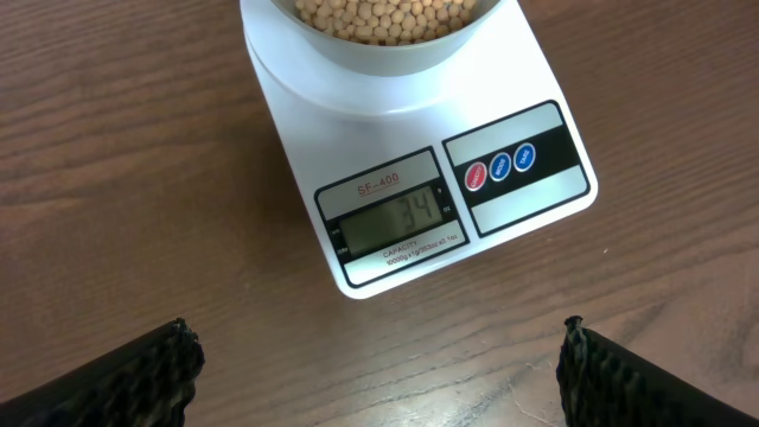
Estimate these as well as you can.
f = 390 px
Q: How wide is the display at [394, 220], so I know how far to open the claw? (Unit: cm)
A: Looks like 2.1 cm.
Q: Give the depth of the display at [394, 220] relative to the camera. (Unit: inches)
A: 8.0 in, roughly.
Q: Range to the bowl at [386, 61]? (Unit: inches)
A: I'd estimate 6.7 in.
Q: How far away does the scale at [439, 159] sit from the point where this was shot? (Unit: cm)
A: About 20.6 cm.
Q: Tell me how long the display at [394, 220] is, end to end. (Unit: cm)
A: I make the display at [394, 220] about 5.1 cm.
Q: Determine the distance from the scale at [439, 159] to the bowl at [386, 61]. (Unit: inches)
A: Best guess: 2.4 in.
